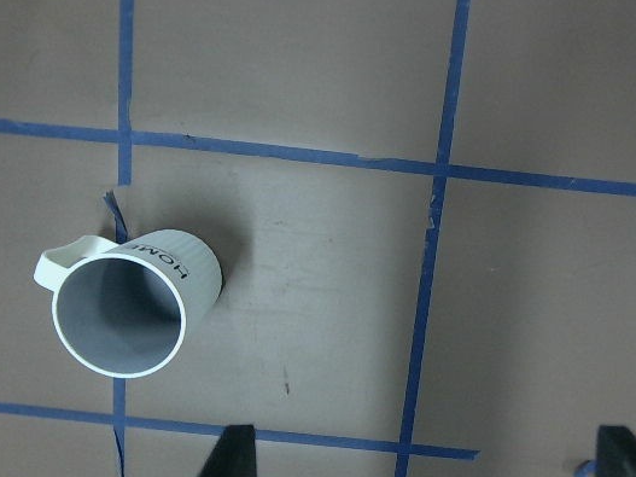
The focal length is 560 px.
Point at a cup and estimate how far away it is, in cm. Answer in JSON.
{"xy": [127, 303], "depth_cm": 42.6}
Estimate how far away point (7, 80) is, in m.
0.413
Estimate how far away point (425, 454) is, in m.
0.476
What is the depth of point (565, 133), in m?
0.422
